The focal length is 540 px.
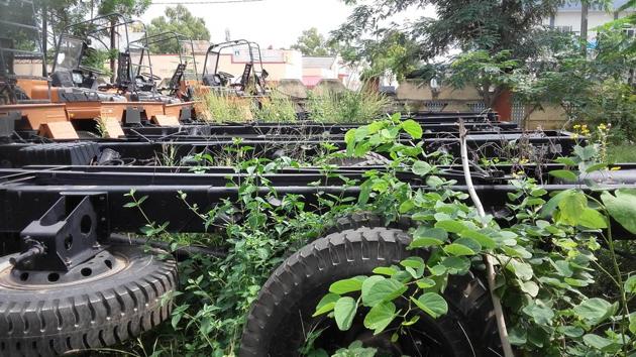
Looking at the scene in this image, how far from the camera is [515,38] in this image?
15.0 m

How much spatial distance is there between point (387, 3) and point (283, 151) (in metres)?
13.6

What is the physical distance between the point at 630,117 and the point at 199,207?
12074mm

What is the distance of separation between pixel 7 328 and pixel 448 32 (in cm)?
1479

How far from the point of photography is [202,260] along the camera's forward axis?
9.29ft

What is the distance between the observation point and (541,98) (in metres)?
12.8

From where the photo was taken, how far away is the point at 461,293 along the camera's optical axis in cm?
191

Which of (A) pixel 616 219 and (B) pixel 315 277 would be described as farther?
(B) pixel 315 277

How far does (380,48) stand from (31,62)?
41.3 ft

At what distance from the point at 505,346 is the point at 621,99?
12.1 metres

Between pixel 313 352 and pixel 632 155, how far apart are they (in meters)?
9.22

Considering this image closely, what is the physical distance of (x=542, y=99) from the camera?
12828 mm

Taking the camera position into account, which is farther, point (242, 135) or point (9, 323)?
point (242, 135)

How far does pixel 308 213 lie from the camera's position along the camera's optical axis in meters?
2.51

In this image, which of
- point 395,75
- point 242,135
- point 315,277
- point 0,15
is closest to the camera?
point 315,277

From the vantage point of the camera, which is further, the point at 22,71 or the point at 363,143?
the point at 22,71

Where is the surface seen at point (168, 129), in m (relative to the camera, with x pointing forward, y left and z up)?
(6.20, 1.71, 0.56)

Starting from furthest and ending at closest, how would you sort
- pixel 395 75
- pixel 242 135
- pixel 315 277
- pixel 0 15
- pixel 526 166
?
pixel 395 75 → pixel 242 135 → pixel 0 15 → pixel 526 166 → pixel 315 277

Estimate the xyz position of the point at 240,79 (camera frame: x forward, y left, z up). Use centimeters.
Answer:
(1862, 264, 341)

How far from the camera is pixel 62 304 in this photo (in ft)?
7.06

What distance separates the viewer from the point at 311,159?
4074 millimetres

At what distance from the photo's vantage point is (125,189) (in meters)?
2.60

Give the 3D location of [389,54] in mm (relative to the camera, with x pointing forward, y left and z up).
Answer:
(17016, -2227, 3869)
